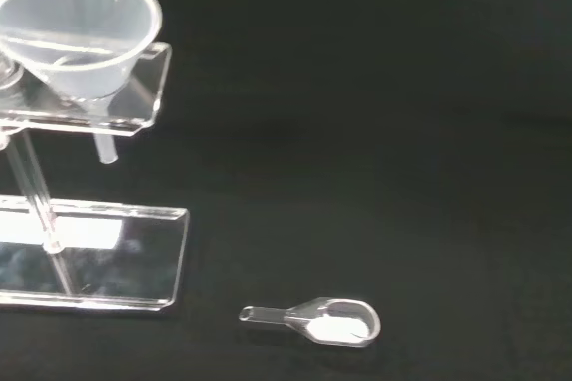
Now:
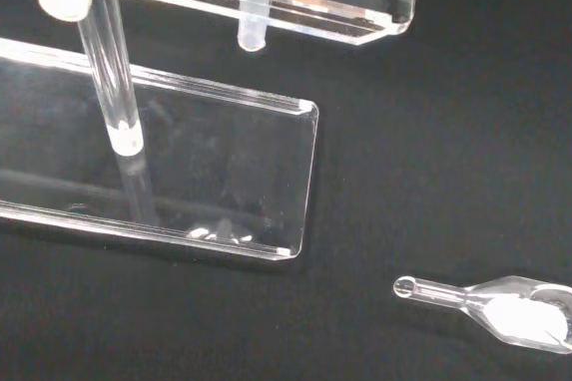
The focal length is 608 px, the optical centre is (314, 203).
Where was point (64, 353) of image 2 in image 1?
[7, 380]
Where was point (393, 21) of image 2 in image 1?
[145, 120]
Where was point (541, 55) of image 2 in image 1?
[345, 166]
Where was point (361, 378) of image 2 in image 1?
[218, 378]
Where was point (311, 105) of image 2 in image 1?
[184, 211]
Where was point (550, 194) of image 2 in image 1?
[354, 249]
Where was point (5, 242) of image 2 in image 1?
out of view
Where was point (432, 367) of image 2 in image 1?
[270, 366]
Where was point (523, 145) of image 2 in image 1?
[334, 221]
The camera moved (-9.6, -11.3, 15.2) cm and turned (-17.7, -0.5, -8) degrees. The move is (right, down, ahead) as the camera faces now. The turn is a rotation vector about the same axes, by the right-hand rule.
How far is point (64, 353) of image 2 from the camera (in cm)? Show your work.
In image 1: (7, 380)
Lens distortion: small
Without the rotation = (7, 380) rotated by (17.7, 0.5, 8) degrees = (15, 146)
Parallax in y = 146 - 353 = -207 px
Pixels from centre = 146 - 203 = -57 px
Depth = (focal length · move down - pixels from centre · move ahead) / parallax = (608 · (-11.3) - (-57) · 15.2) / (-207) = (-6870.4 - (-866.4)) / (-207) = -6004 / (-207) = 29.0 cm
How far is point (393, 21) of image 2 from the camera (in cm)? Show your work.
In image 1: (145, 120)
Lens distortion: small
Without the rotation = (145, 120) rotated by (17.7, 0.5, 8) degrees = (162, -112)
Parallax in x = 162 - 393 = -231 px
Pixels from centre = 162 - 314 = -152 px
Depth = (focal length · move right - pixels from centre · move ahead) / parallax = (608 · (-9.6) - (-152) · 15.2) / (-231) = (-5836.8 - (-2310.4)) / (-231) = -3526.4 / (-231) = 15.3 cm
